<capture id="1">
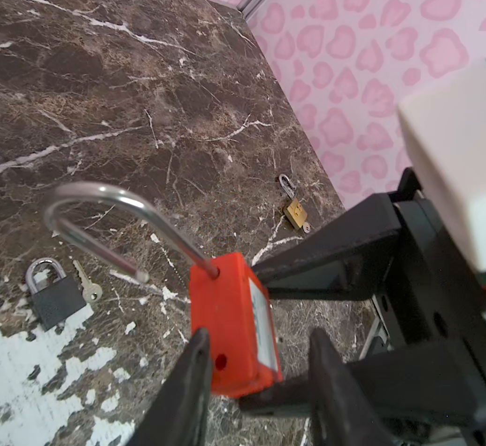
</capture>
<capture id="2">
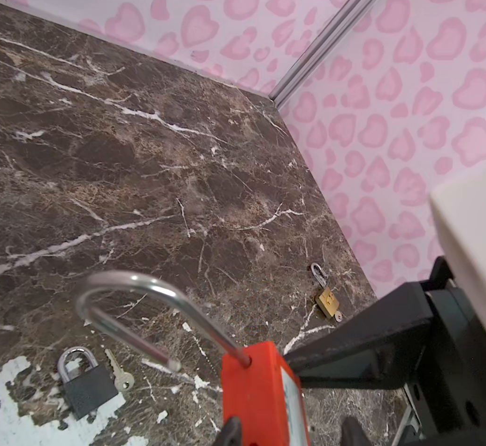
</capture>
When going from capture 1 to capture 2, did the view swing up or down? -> Up
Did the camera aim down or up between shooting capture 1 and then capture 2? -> Up
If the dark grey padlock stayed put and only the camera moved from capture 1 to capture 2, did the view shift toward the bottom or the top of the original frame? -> The top
